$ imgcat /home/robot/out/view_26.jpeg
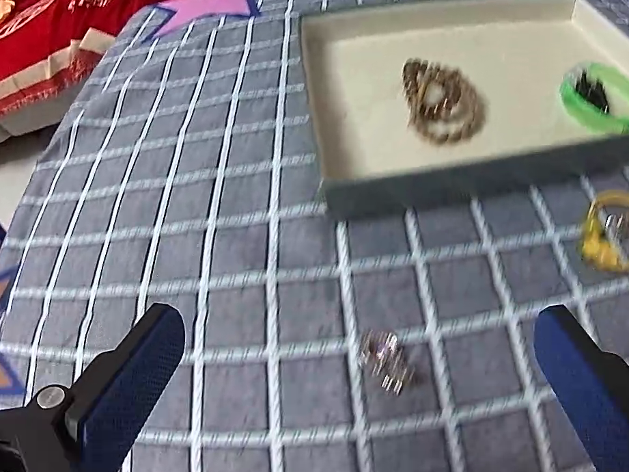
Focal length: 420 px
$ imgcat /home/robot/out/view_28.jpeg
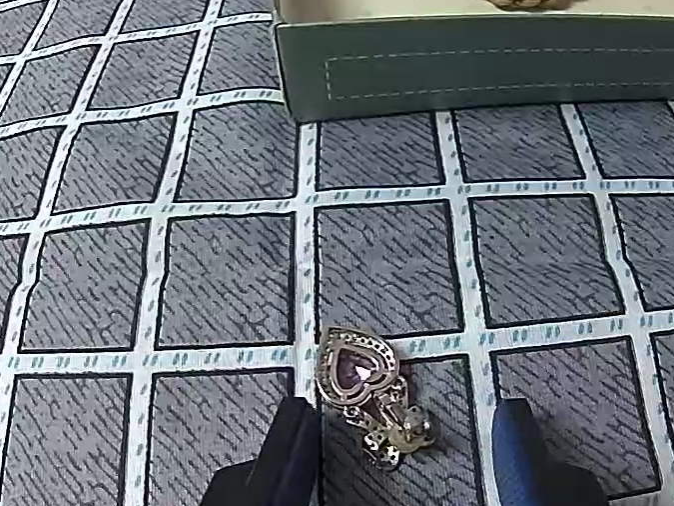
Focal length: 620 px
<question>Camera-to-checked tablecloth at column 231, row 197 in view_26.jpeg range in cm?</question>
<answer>25.8</answer>
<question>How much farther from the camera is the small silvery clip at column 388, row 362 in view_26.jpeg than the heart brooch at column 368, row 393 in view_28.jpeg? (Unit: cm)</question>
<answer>5.5</answer>
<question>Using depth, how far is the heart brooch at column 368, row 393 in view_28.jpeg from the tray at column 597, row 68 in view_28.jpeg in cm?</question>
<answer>11.4</answer>
